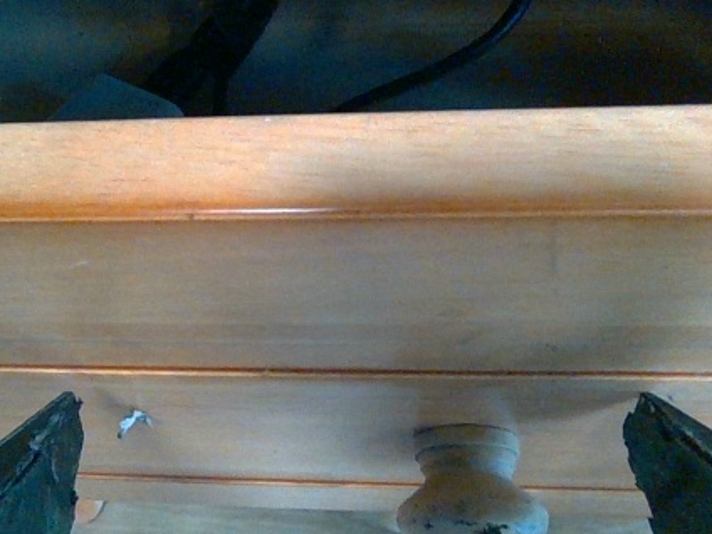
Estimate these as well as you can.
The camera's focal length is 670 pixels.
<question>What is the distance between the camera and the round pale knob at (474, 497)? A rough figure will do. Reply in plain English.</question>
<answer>Its depth is about 10 cm.</answer>
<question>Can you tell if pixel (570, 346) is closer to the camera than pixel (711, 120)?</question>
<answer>No.</answer>
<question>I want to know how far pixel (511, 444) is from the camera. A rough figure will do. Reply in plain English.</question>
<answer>It's about 11 cm away.</answer>
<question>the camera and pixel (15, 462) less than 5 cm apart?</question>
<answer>No.</answer>
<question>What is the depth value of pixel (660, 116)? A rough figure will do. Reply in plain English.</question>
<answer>7 cm, roughly.</answer>
